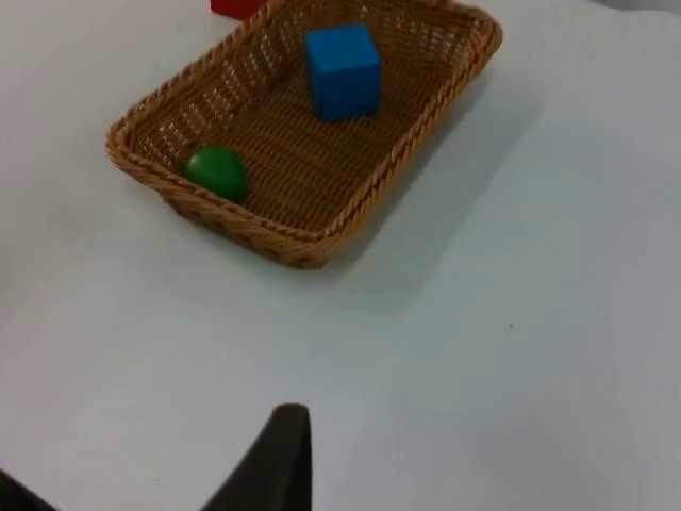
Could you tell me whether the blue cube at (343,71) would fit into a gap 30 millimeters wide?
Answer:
Nope
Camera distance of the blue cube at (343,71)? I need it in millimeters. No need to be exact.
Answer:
496 millimeters from the camera.
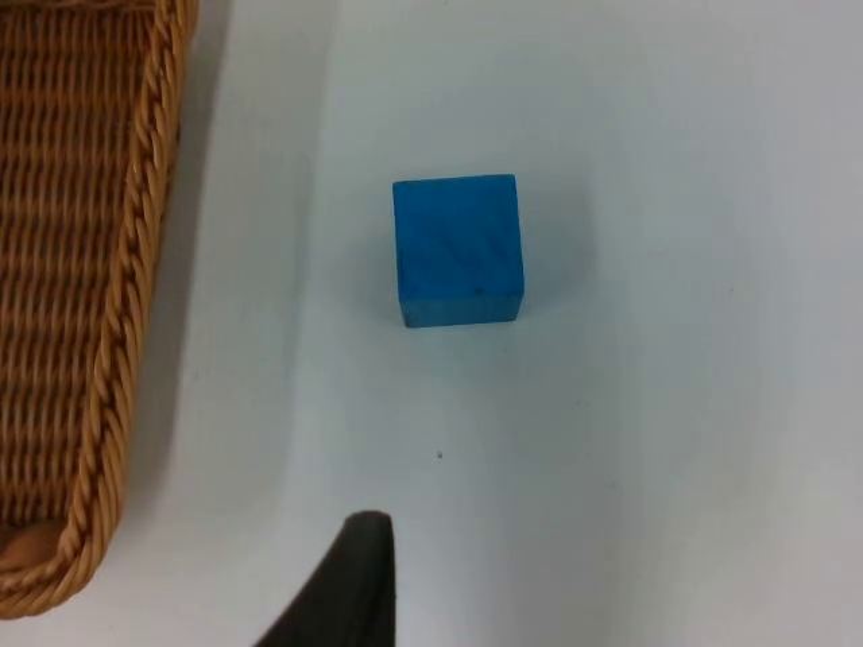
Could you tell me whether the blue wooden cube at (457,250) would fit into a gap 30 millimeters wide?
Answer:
Nope
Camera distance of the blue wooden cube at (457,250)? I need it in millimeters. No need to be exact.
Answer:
320 millimeters from the camera.
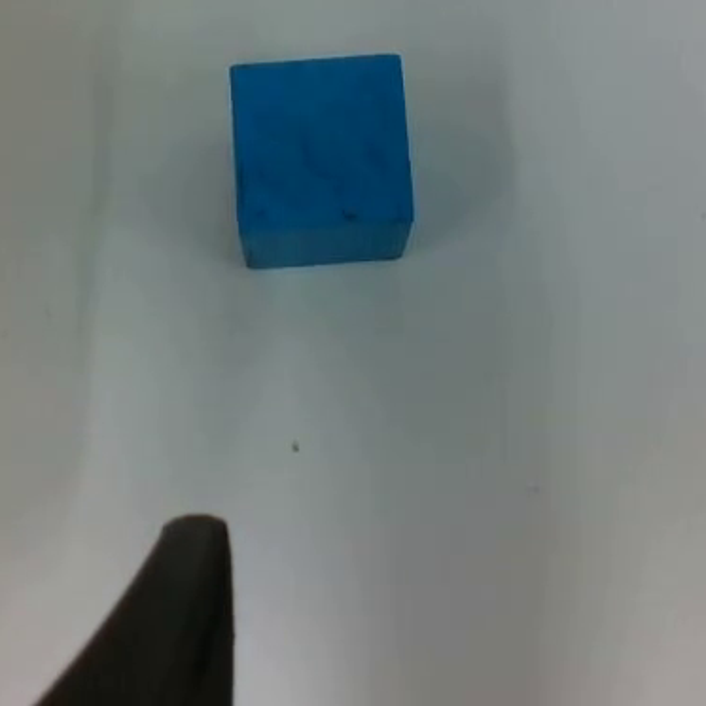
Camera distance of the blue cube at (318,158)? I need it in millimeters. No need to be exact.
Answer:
320 millimeters from the camera.
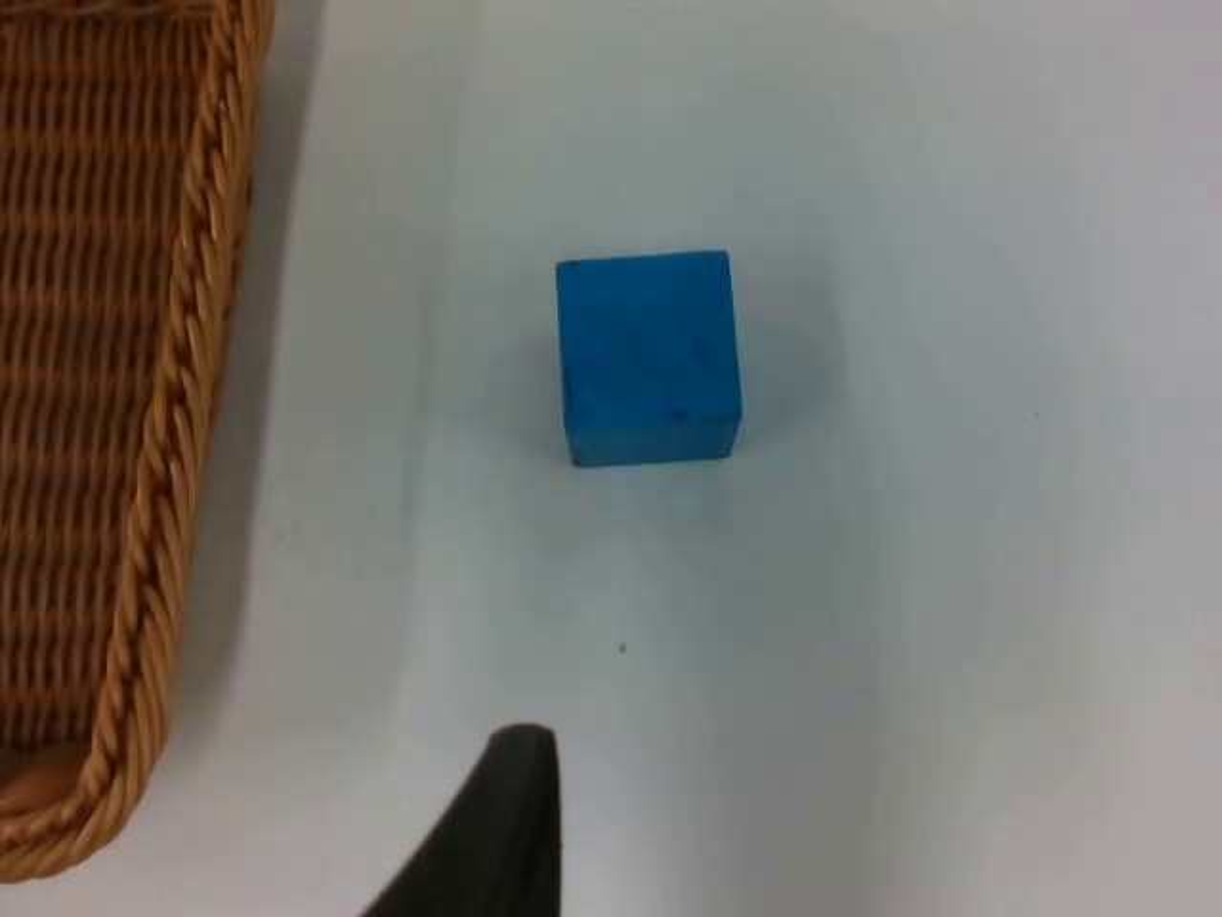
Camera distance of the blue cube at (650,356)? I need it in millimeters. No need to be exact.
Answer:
319 millimeters from the camera.
